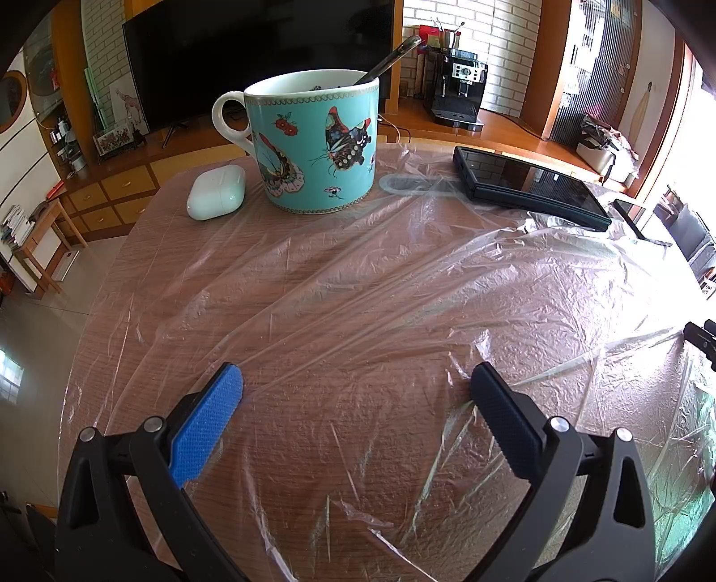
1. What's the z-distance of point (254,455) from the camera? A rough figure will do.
around 92mm
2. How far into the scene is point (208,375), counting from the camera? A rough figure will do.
around 110mm
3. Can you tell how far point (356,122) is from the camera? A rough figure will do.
around 132mm
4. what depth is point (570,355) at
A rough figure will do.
around 115mm
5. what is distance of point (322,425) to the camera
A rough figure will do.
around 100mm
